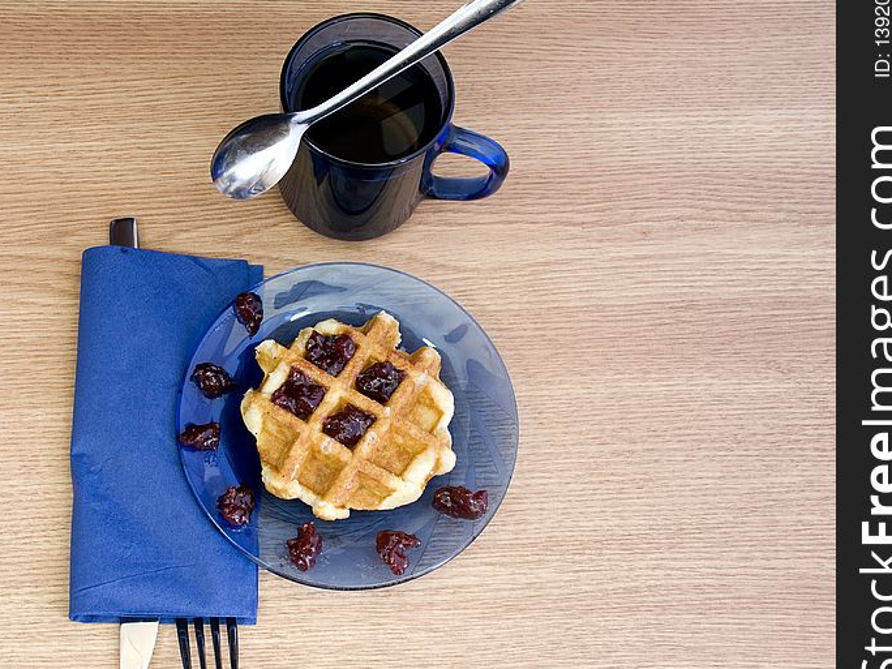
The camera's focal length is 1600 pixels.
Q1. How much distance lies between the blue glass plate at pixel (x=357, y=531) and the blue ceramic mug at pixel (x=367, y=164), point to point?
A) 3 inches B) 7 inches
A1. B) 7 inches

Q2. How much is the width of the waffle at pixel (x=382, y=444)?
A) 3 inches B) 4 inches C) 1 inch D) 2 inches
A2. B) 4 inches

Q3. gripper aperture needed for the blue ceramic mug at pixel (x=367, y=164)?
A) 3 inches B) 6 inches
A3. A) 3 inches

Q4. length the folded blue napkin at pixel (x=140, y=442) please
A) 7 inches B) 4 inches C) 13 inches D) 24 inches
A4. A) 7 inches

Q5. In the real world, how wide is the blue glass plate at pixel (x=357, y=531)?
A) 25 inches B) 16 inches C) 6 inches D) 10 inches
A5. C) 6 inches

